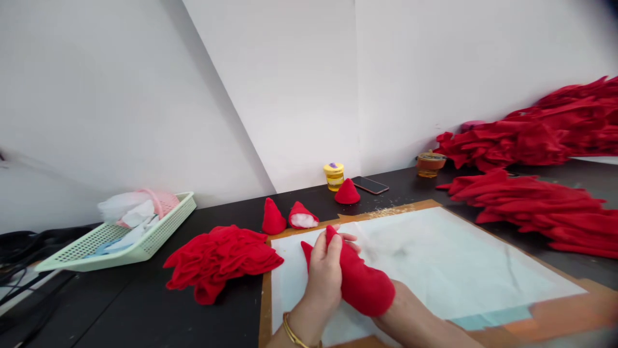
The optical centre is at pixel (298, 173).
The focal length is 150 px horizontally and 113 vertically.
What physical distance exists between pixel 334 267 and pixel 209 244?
12.43 inches

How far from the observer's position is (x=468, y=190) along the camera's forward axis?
447 millimetres

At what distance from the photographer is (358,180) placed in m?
0.770

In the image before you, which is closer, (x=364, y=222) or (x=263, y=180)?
(x=364, y=222)

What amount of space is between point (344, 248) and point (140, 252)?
0.601 metres

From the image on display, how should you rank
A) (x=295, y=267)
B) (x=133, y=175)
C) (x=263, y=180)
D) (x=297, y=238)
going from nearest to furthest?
(x=295, y=267) < (x=297, y=238) < (x=263, y=180) < (x=133, y=175)

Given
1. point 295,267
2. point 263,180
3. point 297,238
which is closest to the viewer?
point 295,267

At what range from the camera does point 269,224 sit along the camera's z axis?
48.5 cm

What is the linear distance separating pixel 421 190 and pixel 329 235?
0.498 m

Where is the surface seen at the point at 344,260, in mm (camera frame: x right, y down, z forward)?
(77, 193, 253)

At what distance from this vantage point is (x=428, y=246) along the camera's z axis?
12.94 inches

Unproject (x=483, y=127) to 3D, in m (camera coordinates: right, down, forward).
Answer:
(0.743, -0.244, 0.606)

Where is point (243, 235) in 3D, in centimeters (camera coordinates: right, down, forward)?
(-15.6, 23.3, 42.8)

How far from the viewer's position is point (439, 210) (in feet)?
1.486

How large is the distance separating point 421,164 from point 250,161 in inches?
27.98

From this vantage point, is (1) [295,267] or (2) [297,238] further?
(2) [297,238]

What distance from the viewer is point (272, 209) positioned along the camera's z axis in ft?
1.554

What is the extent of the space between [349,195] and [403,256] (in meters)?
0.254

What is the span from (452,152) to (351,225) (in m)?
0.673

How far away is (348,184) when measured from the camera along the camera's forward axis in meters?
0.518

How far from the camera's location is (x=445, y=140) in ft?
2.403

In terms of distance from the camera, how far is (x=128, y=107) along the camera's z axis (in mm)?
629
